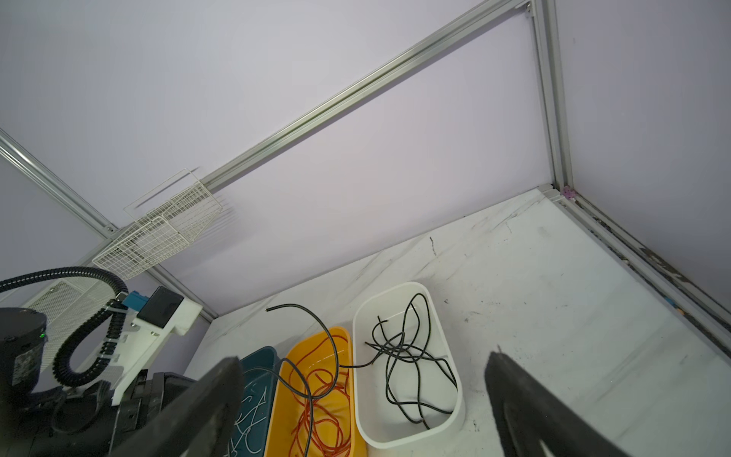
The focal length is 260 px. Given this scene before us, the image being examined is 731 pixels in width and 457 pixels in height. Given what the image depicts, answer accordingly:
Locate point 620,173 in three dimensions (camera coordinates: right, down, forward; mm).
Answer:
(458, -77, 453)

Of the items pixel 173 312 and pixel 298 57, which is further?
pixel 298 57

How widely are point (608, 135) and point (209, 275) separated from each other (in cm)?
108.6

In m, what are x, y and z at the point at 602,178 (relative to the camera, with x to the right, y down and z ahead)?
(0.476, -0.077, 0.505)

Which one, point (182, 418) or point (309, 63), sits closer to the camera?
point (182, 418)

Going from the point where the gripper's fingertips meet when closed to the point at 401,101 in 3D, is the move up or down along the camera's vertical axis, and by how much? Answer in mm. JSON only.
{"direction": "up", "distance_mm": 293}

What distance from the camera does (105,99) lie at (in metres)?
0.58

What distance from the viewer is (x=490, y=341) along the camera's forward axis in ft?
1.40

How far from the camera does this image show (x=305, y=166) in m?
0.65

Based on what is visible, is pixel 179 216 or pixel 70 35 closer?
pixel 70 35

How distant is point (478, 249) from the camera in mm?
578

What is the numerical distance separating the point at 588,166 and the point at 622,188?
0.09 m

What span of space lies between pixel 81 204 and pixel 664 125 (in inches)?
49.49

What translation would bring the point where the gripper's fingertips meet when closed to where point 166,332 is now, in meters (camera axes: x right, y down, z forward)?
(-0.185, 0.050, 0.151)

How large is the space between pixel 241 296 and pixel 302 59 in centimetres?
75.3

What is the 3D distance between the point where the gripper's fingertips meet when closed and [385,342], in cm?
46.3

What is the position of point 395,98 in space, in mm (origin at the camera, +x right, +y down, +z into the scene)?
(73, -248, 555)

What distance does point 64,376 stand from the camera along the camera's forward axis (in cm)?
21.5

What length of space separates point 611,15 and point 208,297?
1196 mm

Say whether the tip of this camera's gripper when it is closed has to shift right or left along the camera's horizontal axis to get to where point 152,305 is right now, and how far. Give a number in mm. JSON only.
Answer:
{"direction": "left", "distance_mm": 198}

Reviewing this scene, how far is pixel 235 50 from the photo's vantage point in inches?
20.40

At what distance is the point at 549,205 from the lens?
568 mm

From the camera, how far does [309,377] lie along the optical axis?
54.8 cm

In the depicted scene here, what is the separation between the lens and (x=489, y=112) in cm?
56.6

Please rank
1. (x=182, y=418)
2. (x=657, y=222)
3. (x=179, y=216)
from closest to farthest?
1. (x=182, y=418)
2. (x=657, y=222)
3. (x=179, y=216)

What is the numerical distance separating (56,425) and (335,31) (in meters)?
0.60

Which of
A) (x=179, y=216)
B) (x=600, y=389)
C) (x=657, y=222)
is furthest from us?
(x=179, y=216)
